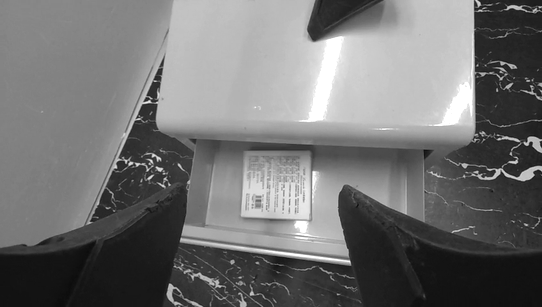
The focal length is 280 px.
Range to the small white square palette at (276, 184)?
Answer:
31.5 centimeters
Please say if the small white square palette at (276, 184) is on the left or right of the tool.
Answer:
right
